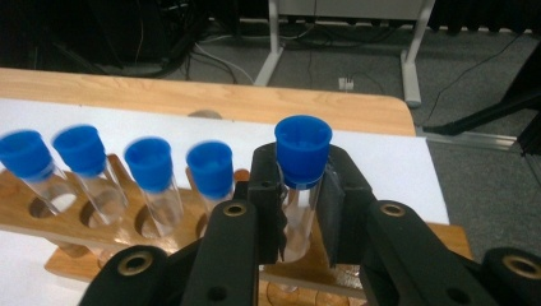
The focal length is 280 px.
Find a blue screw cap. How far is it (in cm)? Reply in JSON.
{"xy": [147, 156], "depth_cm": 10.5}
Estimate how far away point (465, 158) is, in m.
1.108
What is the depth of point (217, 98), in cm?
37.6
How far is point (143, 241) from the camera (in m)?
0.122
